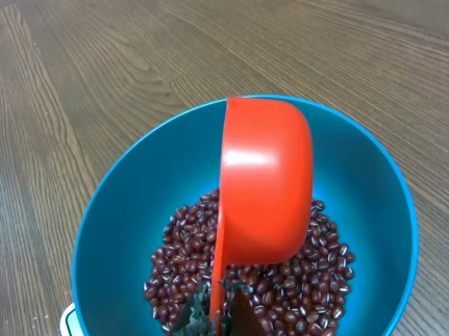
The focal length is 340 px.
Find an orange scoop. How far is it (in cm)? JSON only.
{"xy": [267, 140], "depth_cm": 10.3}
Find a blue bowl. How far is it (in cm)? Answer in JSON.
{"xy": [165, 172], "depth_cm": 22.7}
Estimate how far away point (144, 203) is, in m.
0.222
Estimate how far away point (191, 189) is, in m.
0.243
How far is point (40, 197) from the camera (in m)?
0.353
